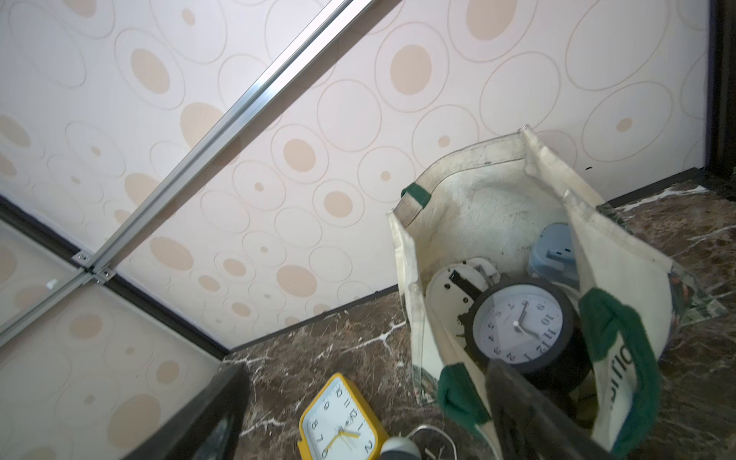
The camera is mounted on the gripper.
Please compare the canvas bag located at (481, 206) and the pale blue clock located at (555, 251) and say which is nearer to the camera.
the pale blue clock
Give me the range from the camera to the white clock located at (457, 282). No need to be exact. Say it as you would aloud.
thirty-five centimetres
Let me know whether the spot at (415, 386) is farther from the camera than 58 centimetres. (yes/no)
no
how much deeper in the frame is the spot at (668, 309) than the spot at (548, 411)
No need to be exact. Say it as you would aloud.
sixteen centimetres
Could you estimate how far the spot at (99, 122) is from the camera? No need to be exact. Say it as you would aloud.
forty-six centimetres
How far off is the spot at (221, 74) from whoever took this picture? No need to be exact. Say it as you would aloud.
thirty-nine centimetres
